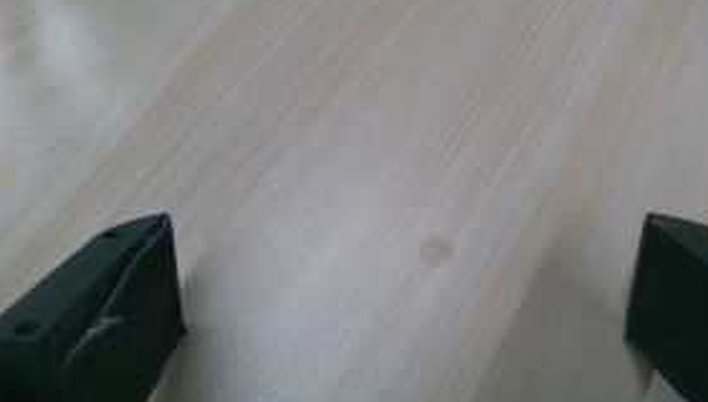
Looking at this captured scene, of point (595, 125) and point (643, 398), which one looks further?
point (595, 125)

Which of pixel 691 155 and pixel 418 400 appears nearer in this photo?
pixel 418 400

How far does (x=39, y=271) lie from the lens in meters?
0.108

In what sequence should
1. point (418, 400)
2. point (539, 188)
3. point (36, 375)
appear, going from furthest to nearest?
point (539, 188), point (418, 400), point (36, 375)

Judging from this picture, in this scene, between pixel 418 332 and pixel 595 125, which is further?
pixel 595 125

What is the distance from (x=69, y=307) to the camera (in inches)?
2.51

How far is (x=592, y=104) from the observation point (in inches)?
5.08

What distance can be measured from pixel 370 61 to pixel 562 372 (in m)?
0.082

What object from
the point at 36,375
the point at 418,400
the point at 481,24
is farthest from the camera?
the point at 481,24

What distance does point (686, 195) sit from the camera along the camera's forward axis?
117 millimetres

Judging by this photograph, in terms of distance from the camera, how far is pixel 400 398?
0.097m

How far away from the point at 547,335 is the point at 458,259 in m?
0.022

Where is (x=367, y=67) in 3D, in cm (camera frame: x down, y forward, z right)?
(-3.3, 13.5, 0.3)

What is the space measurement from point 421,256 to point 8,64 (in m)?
0.111

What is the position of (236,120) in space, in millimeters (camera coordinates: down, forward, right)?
(-19, 127, -27)

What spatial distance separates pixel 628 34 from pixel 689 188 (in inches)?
1.80

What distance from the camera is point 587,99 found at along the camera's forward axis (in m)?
0.130

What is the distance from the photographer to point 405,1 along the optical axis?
14.6 cm

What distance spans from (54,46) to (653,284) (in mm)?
142

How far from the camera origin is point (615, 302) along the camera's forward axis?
0.347 feet

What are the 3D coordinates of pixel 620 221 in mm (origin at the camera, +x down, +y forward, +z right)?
(4, 114, 55)

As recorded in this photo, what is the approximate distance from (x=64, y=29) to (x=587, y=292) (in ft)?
0.457

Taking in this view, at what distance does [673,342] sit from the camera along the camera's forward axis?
0.259 feet
